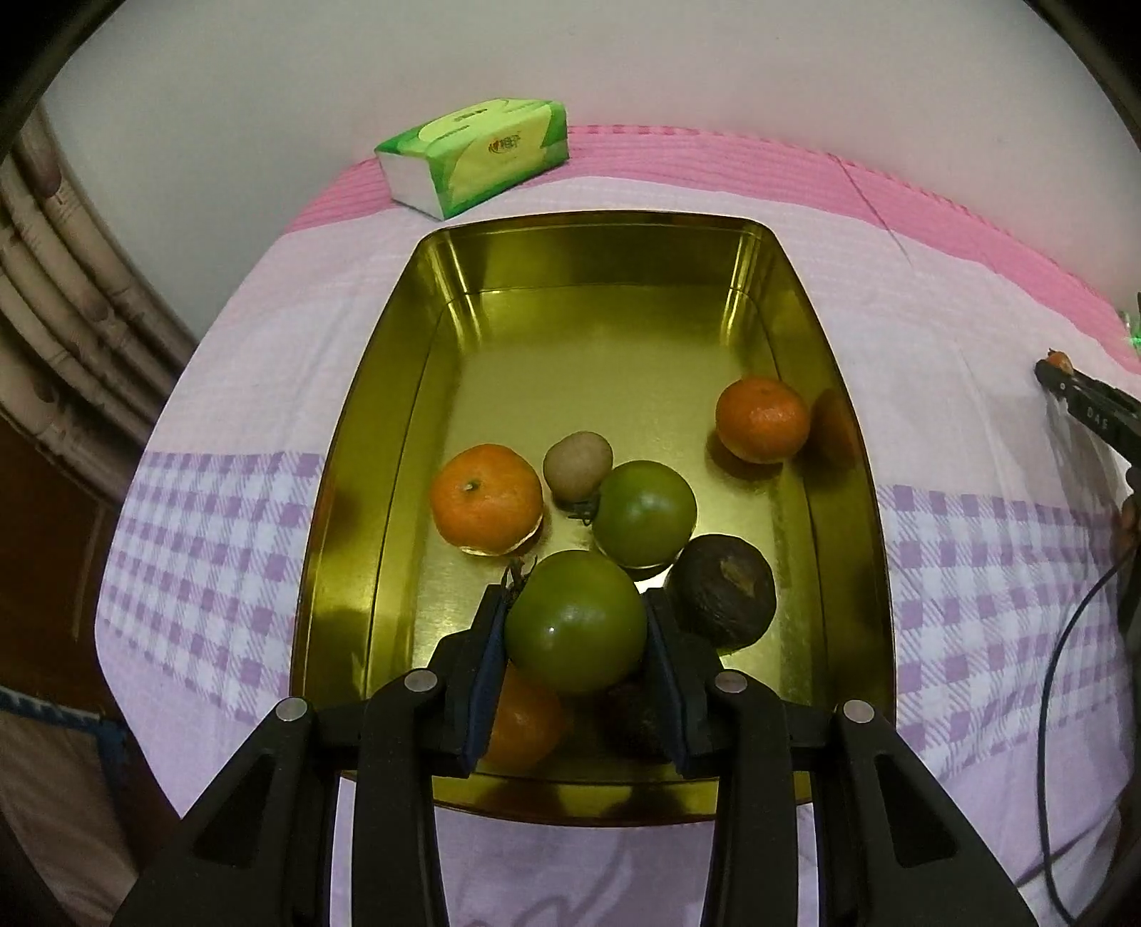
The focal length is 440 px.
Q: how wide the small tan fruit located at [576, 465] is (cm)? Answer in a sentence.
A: The small tan fruit located at [576, 465] measures 2.5cm across.
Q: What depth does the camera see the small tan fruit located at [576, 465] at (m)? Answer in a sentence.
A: The small tan fruit located at [576, 465] sits 0.152m from the camera.
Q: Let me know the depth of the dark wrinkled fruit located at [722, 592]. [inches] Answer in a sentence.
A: The camera is separated from the dark wrinkled fruit located at [722, 592] by 4.8in.
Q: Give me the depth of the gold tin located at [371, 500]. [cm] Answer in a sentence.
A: Along the camera's viewing axis, the gold tin located at [371, 500] is 15.6cm out.
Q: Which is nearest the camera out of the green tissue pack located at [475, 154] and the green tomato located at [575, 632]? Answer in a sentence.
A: Between the green tissue pack located at [475, 154] and the green tomato located at [575, 632], the lens is nearest to the green tomato.
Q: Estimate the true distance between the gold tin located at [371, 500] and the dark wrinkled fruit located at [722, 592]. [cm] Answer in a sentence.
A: Between the gold tin located at [371, 500] and the dark wrinkled fruit located at [722, 592], the distance is 12.8cm.
